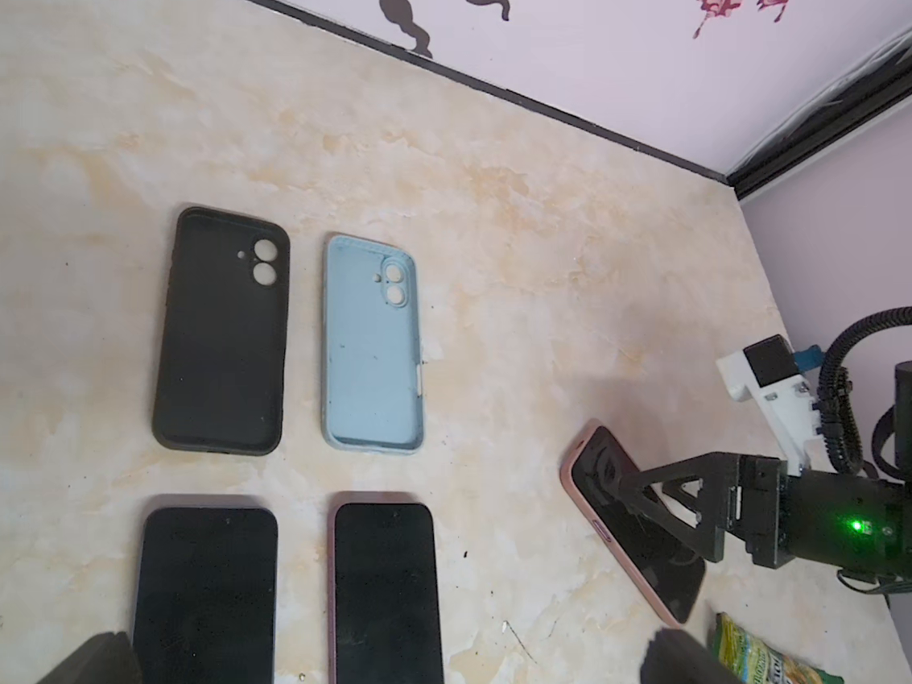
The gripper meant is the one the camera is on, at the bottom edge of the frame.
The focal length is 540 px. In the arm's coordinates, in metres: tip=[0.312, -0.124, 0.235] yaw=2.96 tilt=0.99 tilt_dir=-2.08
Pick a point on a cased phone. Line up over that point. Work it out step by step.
Cased phone: pixel (590, 499)
Where the gripper would land: (189, 650)
Offset right in the picture ≈ 0.290 m
Offset up in the picture ≈ 0.095 m
Picture right, in the arm's axes = (cos(yaw), sin(yaw)) = (cos(2.96), sin(2.96)) = (-0.984, 0.181)
Picture up, in the arm's axes = (-sin(yaw), cos(yaw)) = (-0.181, -0.984)
Move = offset right × picture right + offset up × picture up = 0.290 × (-0.984, 0.181) + 0.095 × (-0.181, -0.984) = (-0.303, -0.041) m
New position = tip + move = (0.312, -0.124) + (-0.303, -0.041) = (0.009, -0.165) m
Distance to move = √((-0.303)² + (-0.041)²) = 0.306 m
Lined up before moving (within 0.02 m)? 0.306 ≥ 0.02, so no
